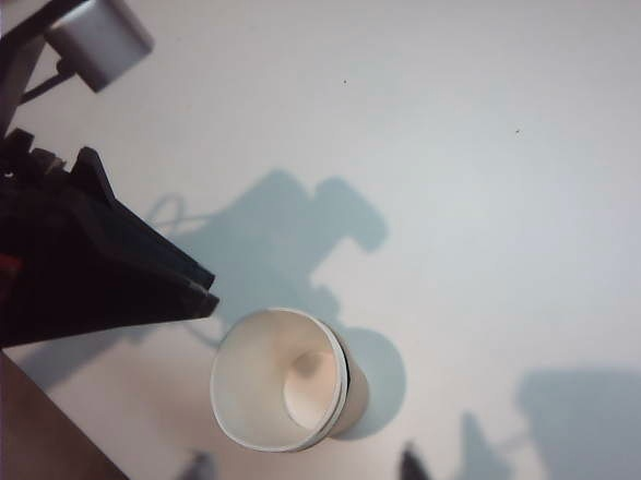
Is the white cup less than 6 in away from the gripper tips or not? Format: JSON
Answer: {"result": false}
